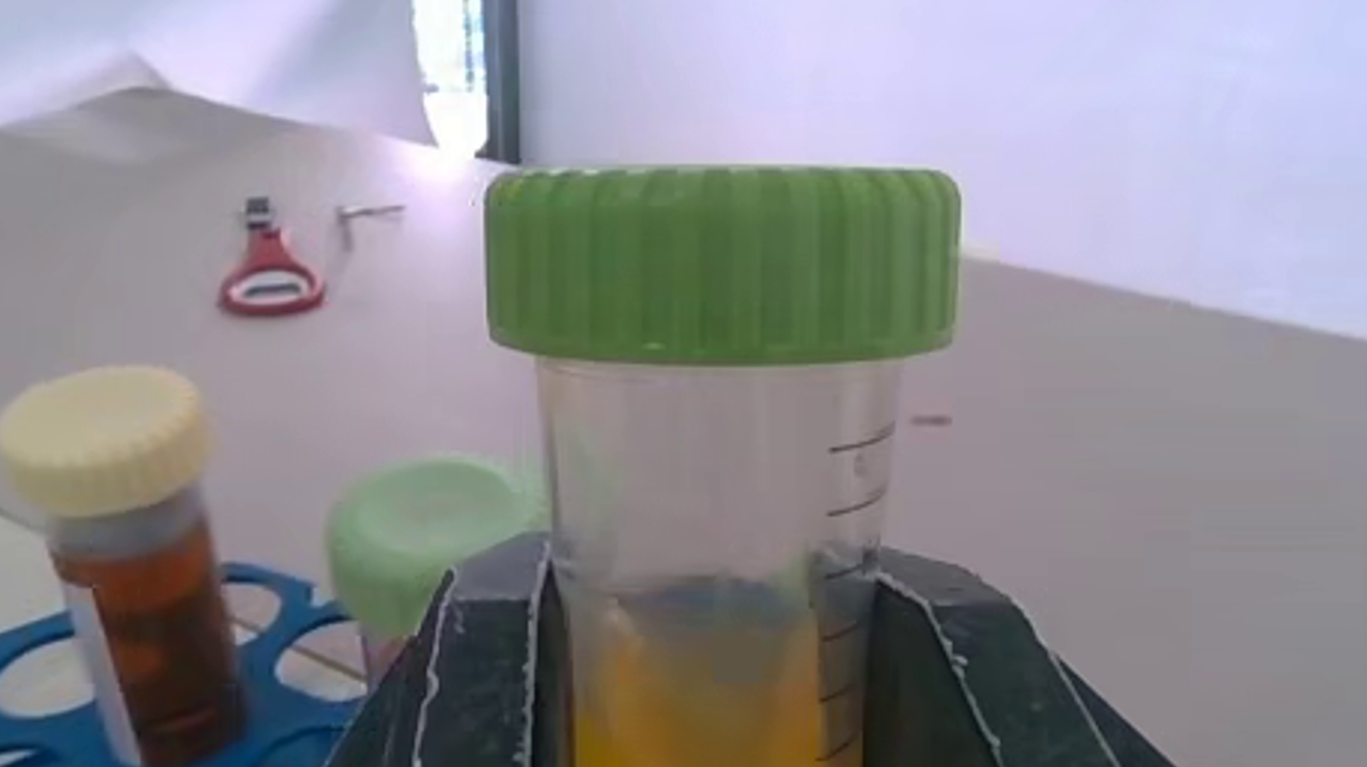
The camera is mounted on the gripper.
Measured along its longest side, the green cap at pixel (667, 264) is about thirty-one millimetres.
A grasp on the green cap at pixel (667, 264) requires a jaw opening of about twelve millimetres.
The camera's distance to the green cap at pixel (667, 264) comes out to seventy-two millimetres.
